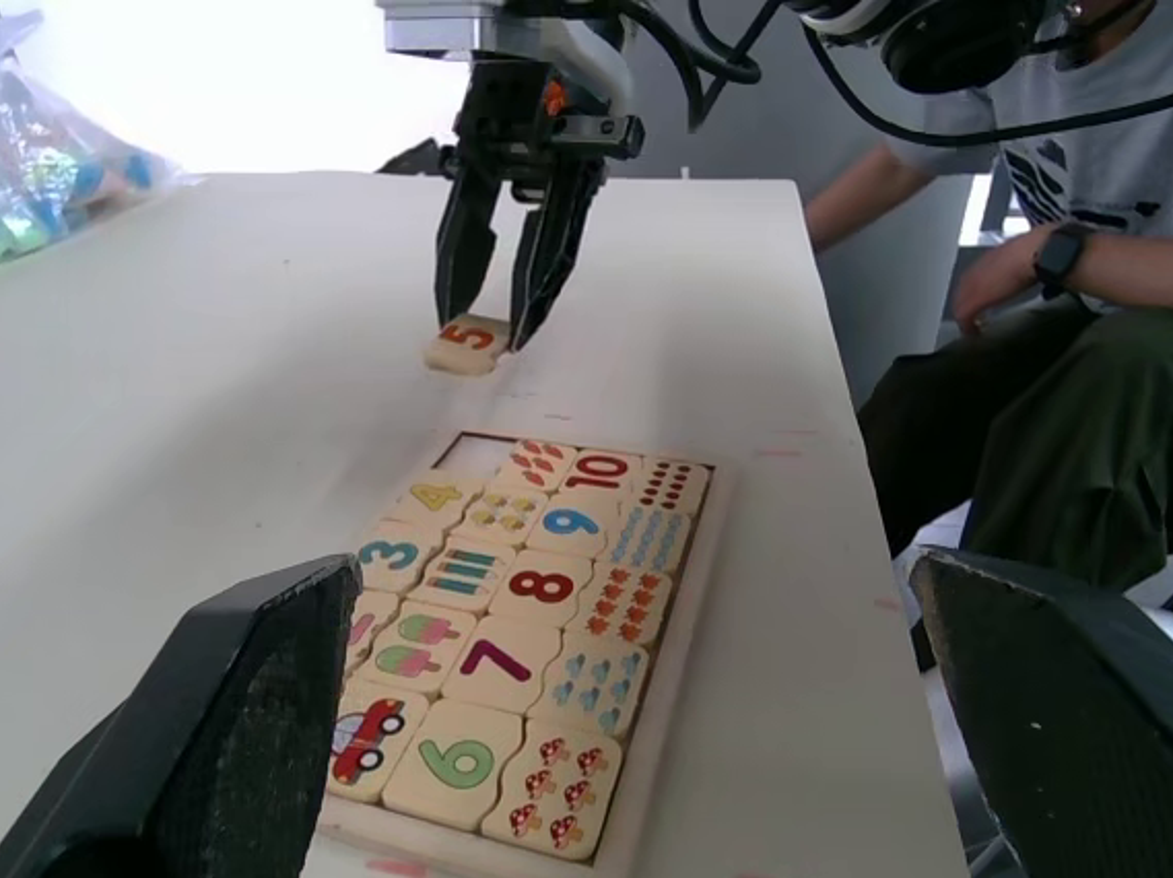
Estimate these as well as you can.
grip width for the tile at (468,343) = 1.3 inches
